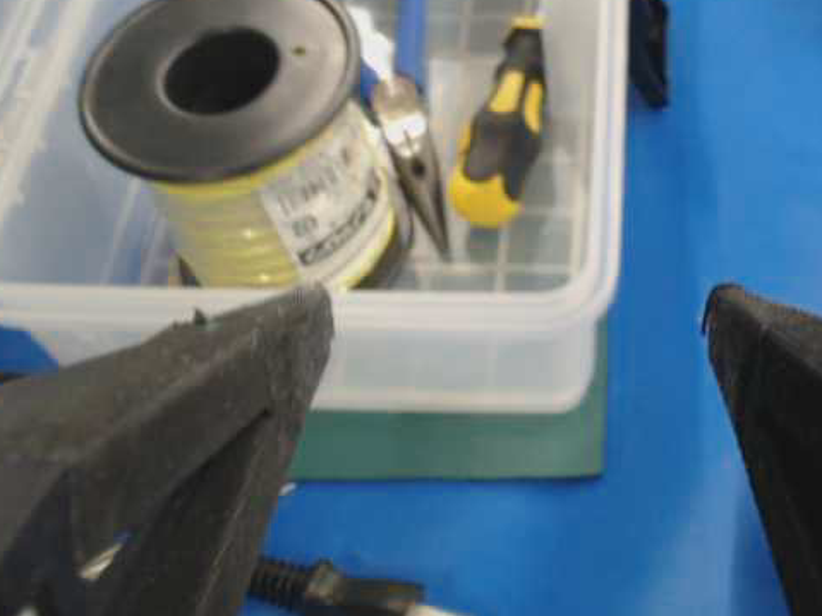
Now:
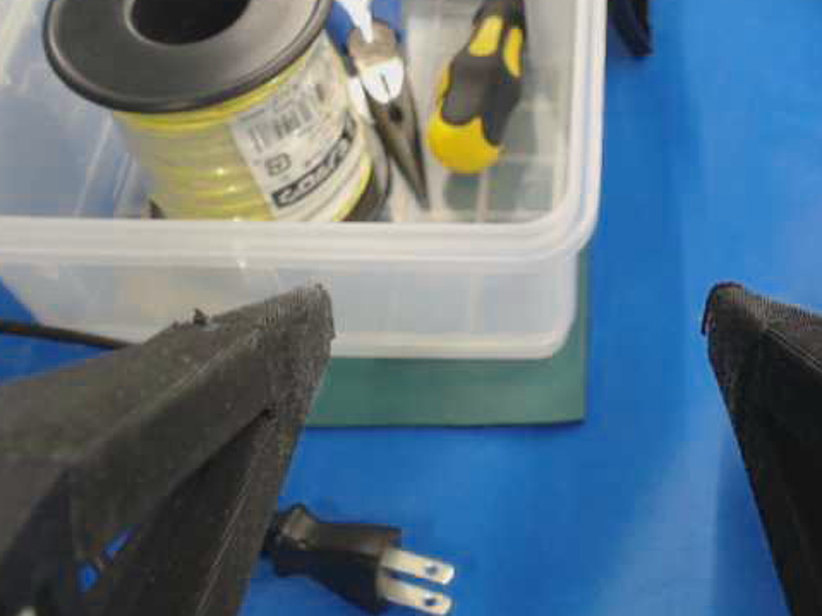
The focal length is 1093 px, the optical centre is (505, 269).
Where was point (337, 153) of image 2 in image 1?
[361, 212]
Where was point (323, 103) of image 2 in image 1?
[348, 166]
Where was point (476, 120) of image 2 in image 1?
[496, 177]
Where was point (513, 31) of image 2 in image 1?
[534, 86]
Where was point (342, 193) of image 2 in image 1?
[366, 249]
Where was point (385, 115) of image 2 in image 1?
[408, 170]
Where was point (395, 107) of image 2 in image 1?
[418, 161]
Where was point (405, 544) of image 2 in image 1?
[430, 600]
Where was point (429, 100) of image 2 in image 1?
[451, 154]
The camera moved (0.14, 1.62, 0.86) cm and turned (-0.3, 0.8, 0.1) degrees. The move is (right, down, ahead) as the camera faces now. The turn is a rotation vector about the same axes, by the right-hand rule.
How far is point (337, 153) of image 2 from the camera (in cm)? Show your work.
In image 1: (361, 212)
Lens distortion: small
Corrected for the turn = (361, 212) rotated by (0.3, -0.8, -0.1) degrees = (345, 206)
Disparity in y = 206 - 153 = 53 px
Pixels from centre = 206 - 269 = -63 px
Depth = (focal length * move down - pixels from centre * move ahead) / disparity = (1093 * 1.62 - (-63) * 0.86) / 53 = (1770.66 - (-54.18)) / 53 = 1824.84 / 53 = 34.4 cm
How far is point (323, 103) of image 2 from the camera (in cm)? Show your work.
In image 1: (348, 166)
Lens distortion: small
Corrected for the turn = (348, 166) rotated by (0.3, -0.8, -0.1) degrees = (332, 160)
Disparity in y = 160 - 103 = 57 px
Pixels from centre = 160 - 269 = -109 px
Depth = (focal length * move down - pixels from centre * move ahead) / disparity = (1093 * 1.62 - (-109) * 0.86) / 57 = (1770.66 - (-93.74)) / 57 = 1864.4 / 57 = 32.7 cm
